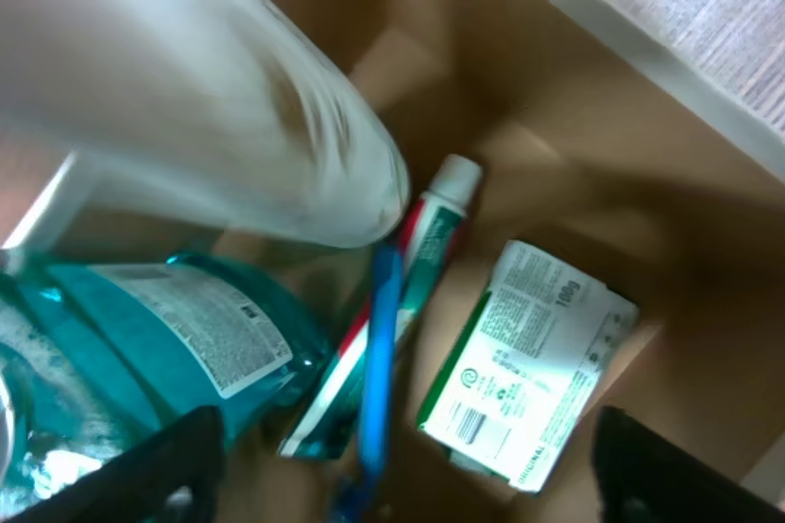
**Question:** Along the approach direction, how far must the gripper still advance to reach the bottle at [95, 347]? Measure in cm. Just the number.
**Answer:** 1.4

**Question:** Tell me whether the bottle at [95, 347] is above or below the gripper axis in the wrist view, and how far. Measure in cm. Just the number. Count down as positive.
**Answer:** -1.0

**Question:** On which side, left or right, of the fingers is the bottle at [95, 347]?
**Answer:** left

